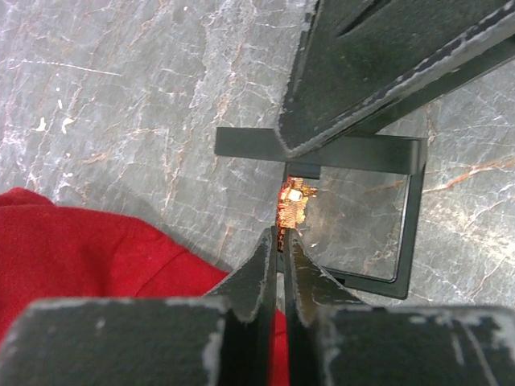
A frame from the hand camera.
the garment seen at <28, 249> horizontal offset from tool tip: left: 121 millimeters
